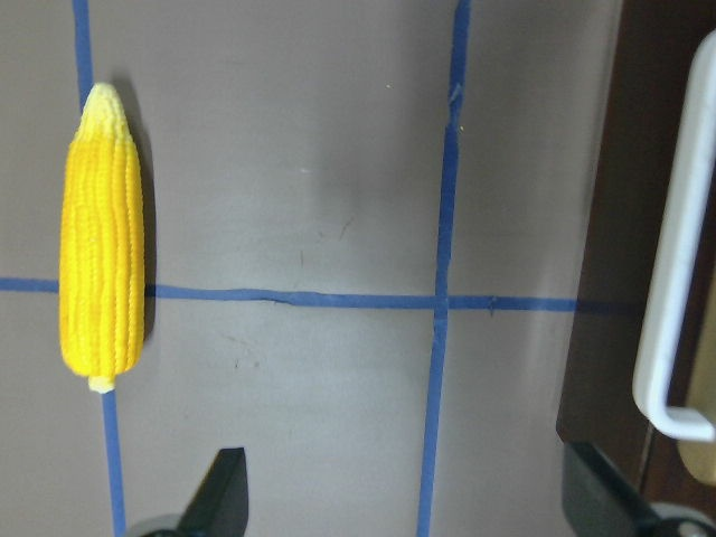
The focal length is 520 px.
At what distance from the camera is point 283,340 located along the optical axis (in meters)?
0.38

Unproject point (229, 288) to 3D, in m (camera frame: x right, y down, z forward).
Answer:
(-0.097, 0.015, 0.369)

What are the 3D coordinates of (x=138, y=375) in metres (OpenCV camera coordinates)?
(-0.170, 0.080, 0.388)

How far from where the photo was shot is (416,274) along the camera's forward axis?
1.209ft

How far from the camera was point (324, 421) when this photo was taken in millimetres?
401

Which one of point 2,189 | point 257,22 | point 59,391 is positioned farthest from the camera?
point 59,391

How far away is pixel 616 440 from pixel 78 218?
0.35 metres

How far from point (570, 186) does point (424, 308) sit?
129 millimetres

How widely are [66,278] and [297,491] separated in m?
0.24

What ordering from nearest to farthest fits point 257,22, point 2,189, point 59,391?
1. point 257,22
2. point 2,189
3. point 59,391

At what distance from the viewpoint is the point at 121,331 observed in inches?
13.42

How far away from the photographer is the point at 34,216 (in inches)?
13.82

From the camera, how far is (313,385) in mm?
392

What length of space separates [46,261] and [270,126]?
18.2 centimetres

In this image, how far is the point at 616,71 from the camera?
0.33 m

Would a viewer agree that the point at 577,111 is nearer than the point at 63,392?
Yes

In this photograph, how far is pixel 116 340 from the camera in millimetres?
342

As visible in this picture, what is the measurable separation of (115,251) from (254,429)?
0.17m

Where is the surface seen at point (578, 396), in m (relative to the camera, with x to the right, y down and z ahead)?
(0.149, 0.091, 0.369)

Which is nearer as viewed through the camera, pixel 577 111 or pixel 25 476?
pixel 577 111

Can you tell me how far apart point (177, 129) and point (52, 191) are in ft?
0.31

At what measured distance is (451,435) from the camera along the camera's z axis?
1.335 ft

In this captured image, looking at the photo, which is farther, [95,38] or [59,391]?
[59,391]
